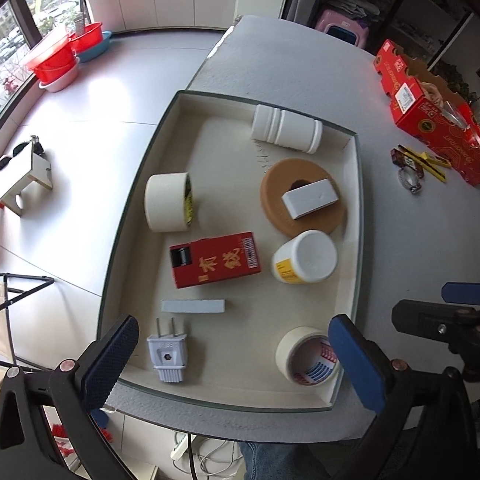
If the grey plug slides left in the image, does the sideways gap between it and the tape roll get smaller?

No.

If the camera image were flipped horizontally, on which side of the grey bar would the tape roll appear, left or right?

Left.

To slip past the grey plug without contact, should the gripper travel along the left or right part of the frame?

Right.

